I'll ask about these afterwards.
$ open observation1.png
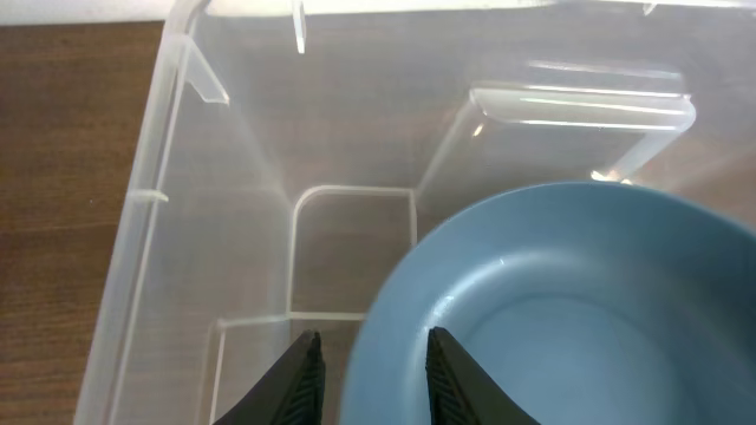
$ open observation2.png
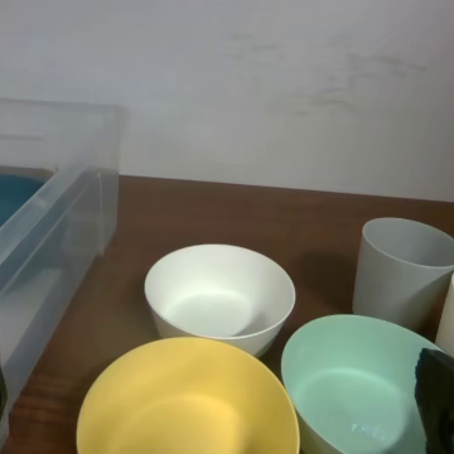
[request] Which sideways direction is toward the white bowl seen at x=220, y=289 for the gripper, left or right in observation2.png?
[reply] right
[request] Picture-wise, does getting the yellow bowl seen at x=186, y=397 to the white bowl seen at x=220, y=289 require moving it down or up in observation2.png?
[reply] up
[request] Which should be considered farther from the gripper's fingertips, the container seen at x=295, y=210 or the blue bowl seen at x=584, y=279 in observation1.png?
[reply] container
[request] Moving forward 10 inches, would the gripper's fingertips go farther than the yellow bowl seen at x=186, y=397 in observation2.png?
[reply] yes
